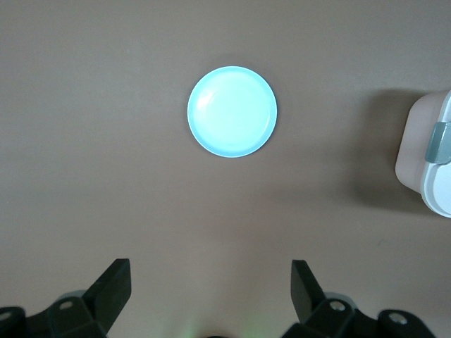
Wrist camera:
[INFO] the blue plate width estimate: 0.184 m
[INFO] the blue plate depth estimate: 0.572 m
